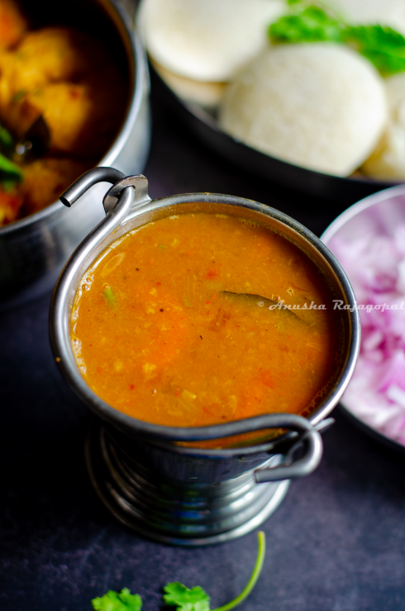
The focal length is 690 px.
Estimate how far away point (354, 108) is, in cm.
34.5
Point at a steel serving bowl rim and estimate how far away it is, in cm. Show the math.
Pixel: (213, 430)
Endpoints: (59, 366), (352, 291)
Apparent span = √((352 − 59)² + (366 − 291)²) = 302 px
True span ≈ 9.2 cm
Depth = focal length × true span / apparent span = 690 × 9.2 / 302 = 21.0 cm
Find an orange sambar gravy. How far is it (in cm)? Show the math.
Pixel: (205, 324)
Endpoints: (73, 314), (341, 332)
Apparent span = √((341 − 73)² + (332 − 314)²) = 269 px
True span ≈ 9.0 cm
Depth = focal length × true span / apparent span = 690 × 9.0 / 269 = 23.1 cm
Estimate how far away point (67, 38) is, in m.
0.348
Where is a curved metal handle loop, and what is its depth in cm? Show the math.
Pixel: (298, 464)
Endpoints: (257, 483), (322, 444)
Apparent span = √((322 − 257)² + (483 − 444)²) = 76 px
True span ≈ 2.2 cm
Depth = focal length × true span / apparent span = 690 × 2.2 / 76 = 20.0 cm
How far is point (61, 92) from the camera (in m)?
0.326
